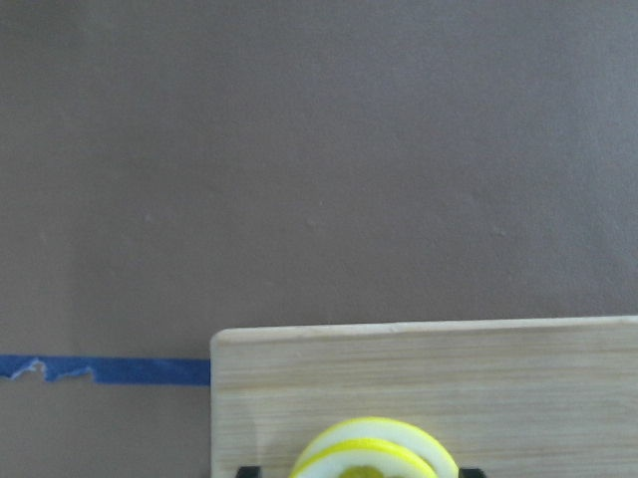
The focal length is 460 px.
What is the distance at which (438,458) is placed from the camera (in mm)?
149

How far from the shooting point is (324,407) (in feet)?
0.532

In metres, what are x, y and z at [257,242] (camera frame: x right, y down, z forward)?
(-0.025, 0.002, 0.186)

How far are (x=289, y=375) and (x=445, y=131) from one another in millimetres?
115

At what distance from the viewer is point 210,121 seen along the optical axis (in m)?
0.192

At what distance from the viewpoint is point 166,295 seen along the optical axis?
184 millimetres

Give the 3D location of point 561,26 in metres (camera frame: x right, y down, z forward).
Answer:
(0.102, -0.090, 0.195)

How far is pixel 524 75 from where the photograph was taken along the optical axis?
0.193 meters

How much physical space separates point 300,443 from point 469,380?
6.3cm

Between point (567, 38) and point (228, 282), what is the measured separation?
0.572ft

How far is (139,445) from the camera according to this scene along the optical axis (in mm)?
178

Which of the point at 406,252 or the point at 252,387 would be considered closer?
the point at 252,387

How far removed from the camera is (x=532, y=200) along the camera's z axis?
186 millimetres

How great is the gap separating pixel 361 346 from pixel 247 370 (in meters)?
0.042

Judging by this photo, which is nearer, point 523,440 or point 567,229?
point 523,440

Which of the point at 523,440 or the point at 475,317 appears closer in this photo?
the point at 523,440

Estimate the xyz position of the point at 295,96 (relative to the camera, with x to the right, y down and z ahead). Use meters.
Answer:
(-0.010, -0.059, 0.193)

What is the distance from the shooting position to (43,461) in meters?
0.178

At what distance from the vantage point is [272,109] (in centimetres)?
19.3

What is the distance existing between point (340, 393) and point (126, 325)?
89 millimetres

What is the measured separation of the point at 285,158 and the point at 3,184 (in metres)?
0.118
